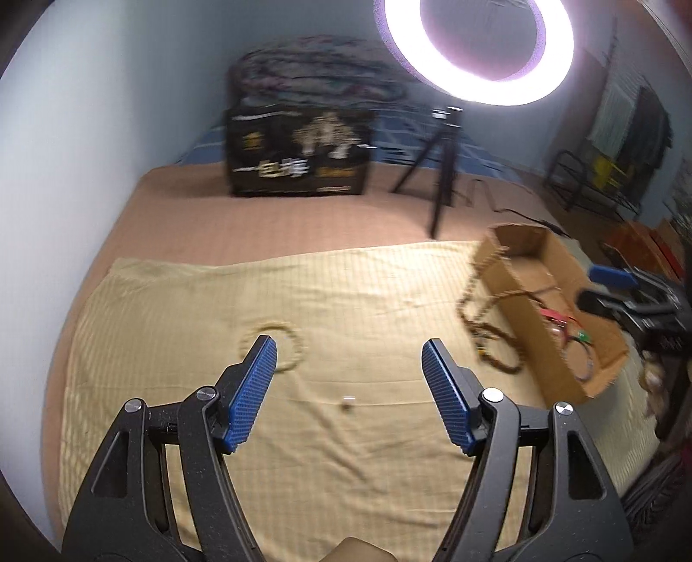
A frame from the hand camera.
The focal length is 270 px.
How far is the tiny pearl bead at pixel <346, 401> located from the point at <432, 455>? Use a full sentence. Taking depth into account, the tiny pearl bead at pixel <346, 401> and the point at <432, 455> are 95 millimetres apart.
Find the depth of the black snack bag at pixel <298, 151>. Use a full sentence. The black snack bag at pixel <298, 151> lies at roughly 375 millimetres from the camera.
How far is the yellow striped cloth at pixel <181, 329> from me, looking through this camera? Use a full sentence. The yellow striped cloth at pixel <181, 329> sits 236 millimetres from the camera.
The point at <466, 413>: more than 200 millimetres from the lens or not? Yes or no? no
